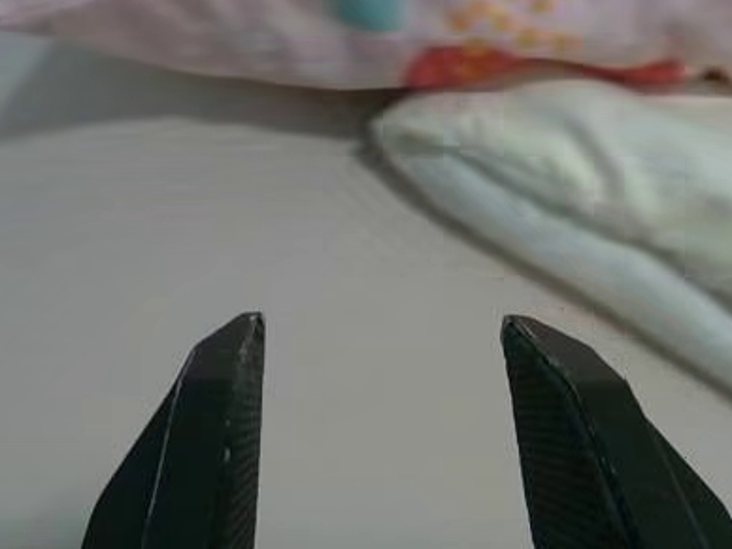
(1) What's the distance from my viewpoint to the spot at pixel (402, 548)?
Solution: The camera is separated from the spot at pixel (402, 548) by 13.1 inches.
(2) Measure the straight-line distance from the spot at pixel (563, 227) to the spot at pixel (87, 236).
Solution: The Euclidean distance from the spot at pixel (563, 227) to the spot at pixel (87, 236) measures 9.6 inches.
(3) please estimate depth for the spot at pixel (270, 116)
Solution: The depth of the spot at pixel (270, 116) is 17.8 inches.
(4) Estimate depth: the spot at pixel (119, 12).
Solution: In camera coordinates, the spot at pixel (119, 12) has a depth of 14.0 inches.
